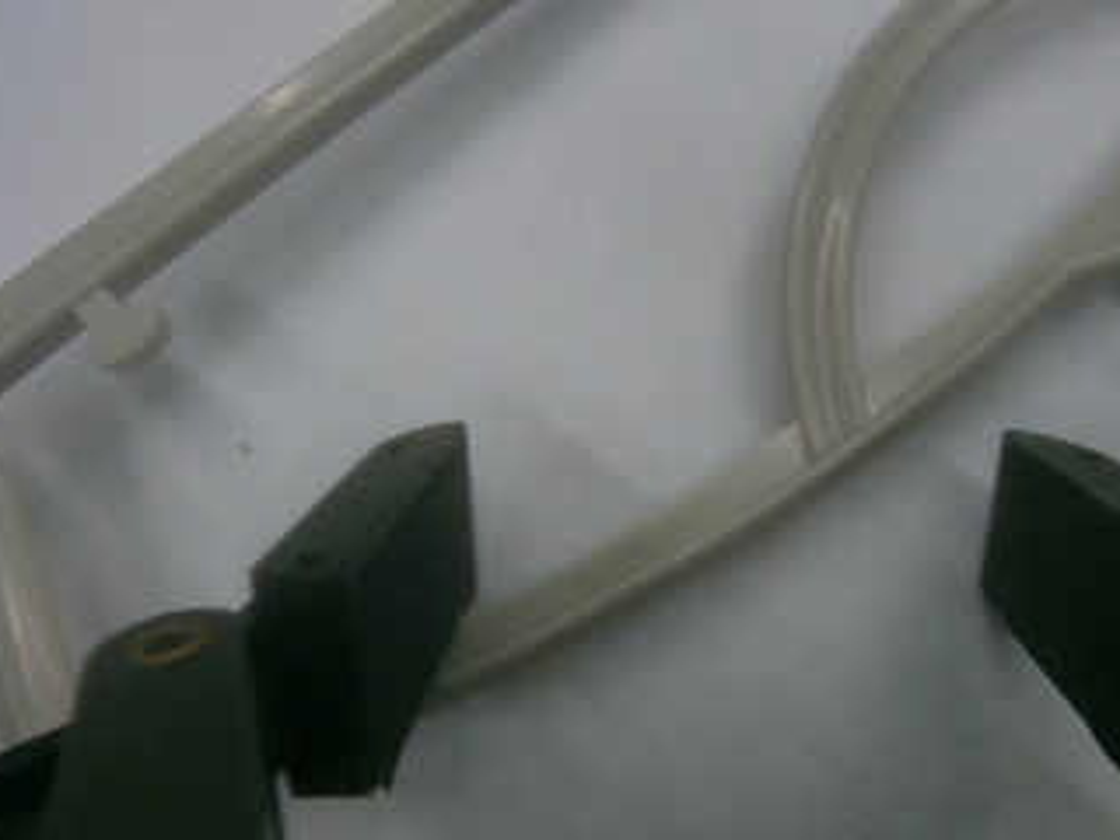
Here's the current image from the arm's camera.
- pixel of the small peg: (117, 327)
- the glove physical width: Not visible
